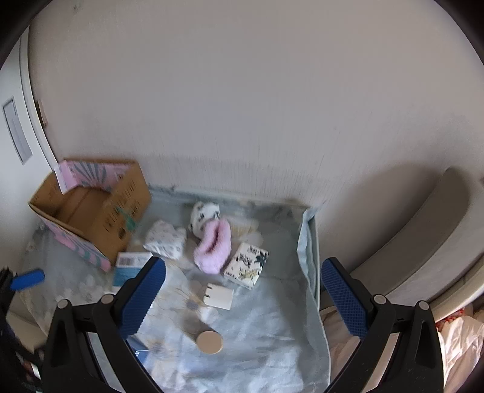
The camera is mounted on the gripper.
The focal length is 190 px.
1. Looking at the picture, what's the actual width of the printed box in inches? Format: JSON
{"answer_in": 1.9}
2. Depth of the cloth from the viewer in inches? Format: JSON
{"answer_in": 7.7}
